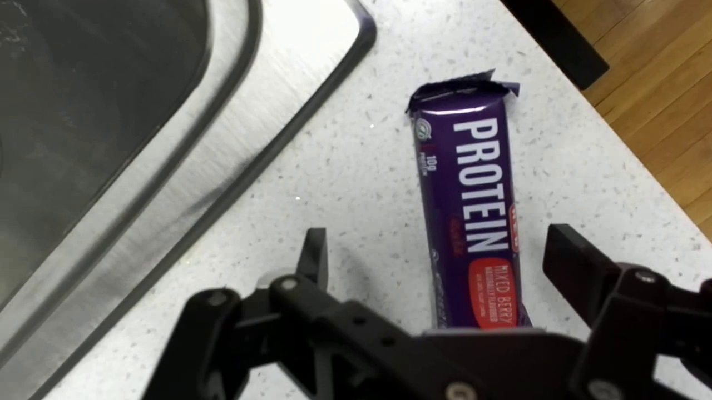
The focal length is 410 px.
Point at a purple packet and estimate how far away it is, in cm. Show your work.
Pixel: (456, 107)
Endpoints: (423, 202), (513, 198)
Size in pixels = √((513 − 423)² + (202 − 198)²) = 90 px
Real size ≈ 3.6 cm
Depth = focal length × real size / size in pixels = 410 × 3.6 / 90 = 16.4 cm
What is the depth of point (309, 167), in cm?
19.2
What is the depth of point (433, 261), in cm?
18.0
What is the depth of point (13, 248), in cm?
36.9
